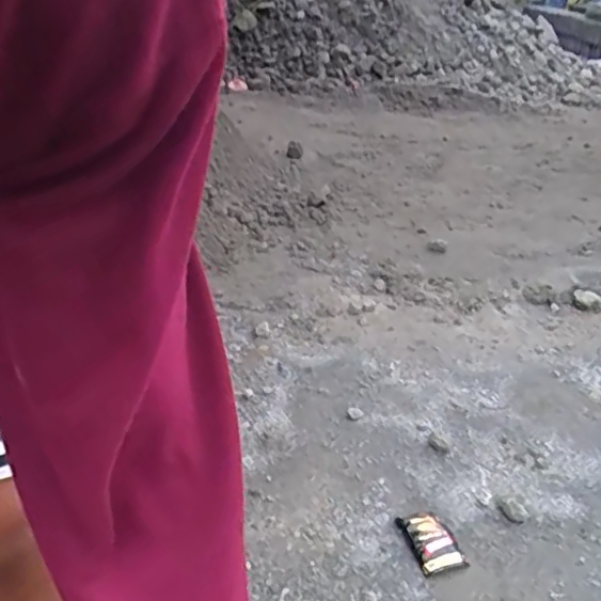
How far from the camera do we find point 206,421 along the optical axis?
0.965 feet

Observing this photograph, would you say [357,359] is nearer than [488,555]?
No

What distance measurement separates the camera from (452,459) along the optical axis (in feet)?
3.968

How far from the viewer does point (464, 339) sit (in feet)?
5.369

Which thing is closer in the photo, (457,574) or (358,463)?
(457,574)

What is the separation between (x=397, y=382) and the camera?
145.2cm

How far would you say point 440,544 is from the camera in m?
1.014

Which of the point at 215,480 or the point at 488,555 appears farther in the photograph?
the point at 488,555

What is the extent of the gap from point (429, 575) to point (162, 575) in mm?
780

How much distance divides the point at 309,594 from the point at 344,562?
0.084 meters

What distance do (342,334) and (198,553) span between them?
1.353 meters

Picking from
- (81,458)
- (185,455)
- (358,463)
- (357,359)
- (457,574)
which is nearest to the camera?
(81,458)

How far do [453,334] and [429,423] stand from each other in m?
0.424

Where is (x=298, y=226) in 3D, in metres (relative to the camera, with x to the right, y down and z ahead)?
(-0.007, -0.268, 2.301)

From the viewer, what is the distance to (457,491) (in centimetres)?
113.7

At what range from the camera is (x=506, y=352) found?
157.4cm

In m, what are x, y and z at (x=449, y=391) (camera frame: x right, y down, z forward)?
(0.339, 0.206, 1.419)

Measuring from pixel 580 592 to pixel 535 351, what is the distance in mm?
731

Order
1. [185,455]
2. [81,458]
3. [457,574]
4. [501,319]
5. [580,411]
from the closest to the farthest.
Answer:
[81,458] → [185,455] → [457,574] → [580,411] → [501,319]

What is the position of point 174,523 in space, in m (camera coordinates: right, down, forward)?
(-0.058, 0.103, 0.294)

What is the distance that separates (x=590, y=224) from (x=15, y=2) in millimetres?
2600

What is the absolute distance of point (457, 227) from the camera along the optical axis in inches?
94.84

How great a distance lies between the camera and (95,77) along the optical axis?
0.553 ft
